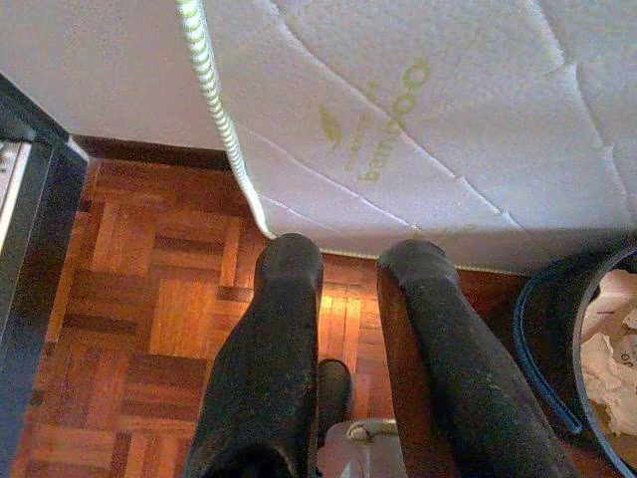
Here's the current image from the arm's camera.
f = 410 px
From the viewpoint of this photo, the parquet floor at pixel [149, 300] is 0.688 meters away.
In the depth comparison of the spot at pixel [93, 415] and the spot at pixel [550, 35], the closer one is the spot at pixel [550, 35].
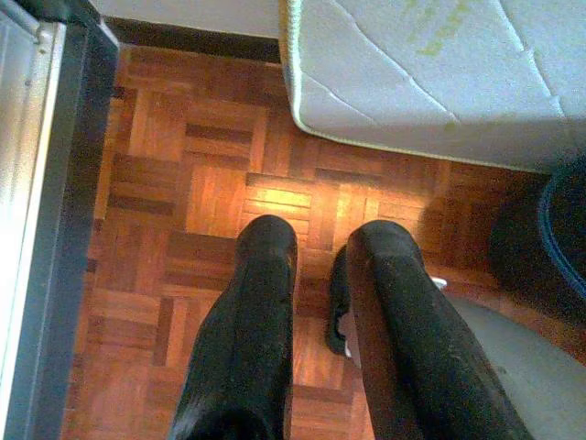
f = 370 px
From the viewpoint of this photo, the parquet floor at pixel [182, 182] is 0.679 meters away.
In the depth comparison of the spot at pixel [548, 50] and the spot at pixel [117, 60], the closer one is the spot at pixel [548, 50].
